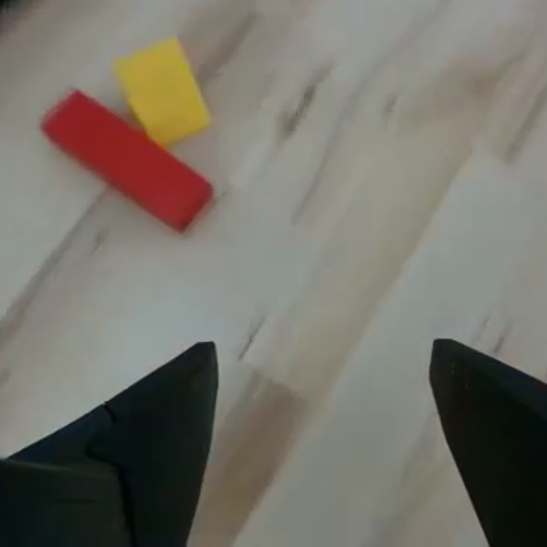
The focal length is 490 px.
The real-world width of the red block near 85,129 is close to 0.026 m.
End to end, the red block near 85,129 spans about 0.078 m.
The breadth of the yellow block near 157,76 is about 0.030 m.
